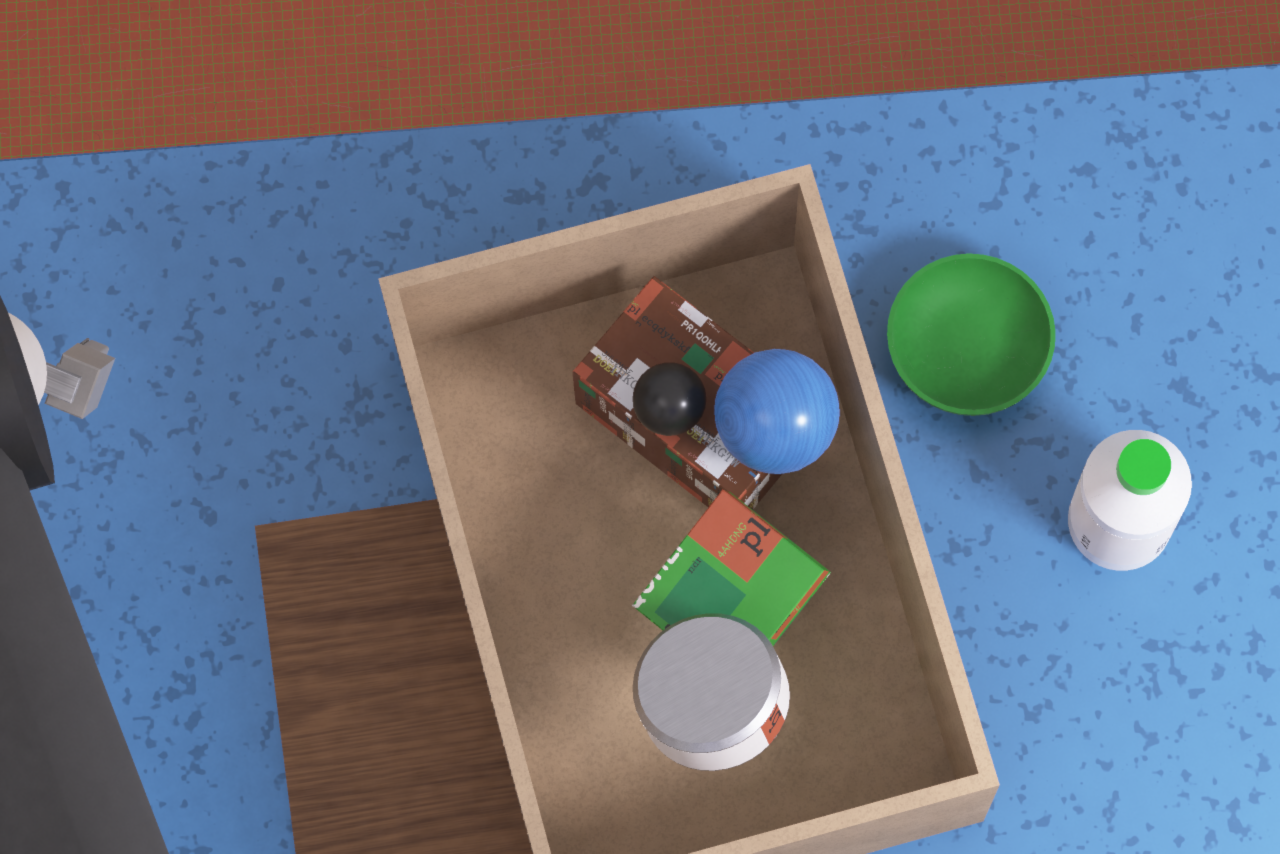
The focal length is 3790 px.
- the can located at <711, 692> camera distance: 2.1 m
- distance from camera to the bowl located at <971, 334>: 2.3 m
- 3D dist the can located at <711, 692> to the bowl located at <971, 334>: 0.3 m
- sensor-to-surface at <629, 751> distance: 2.2 m
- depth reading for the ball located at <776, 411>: 2.1 m
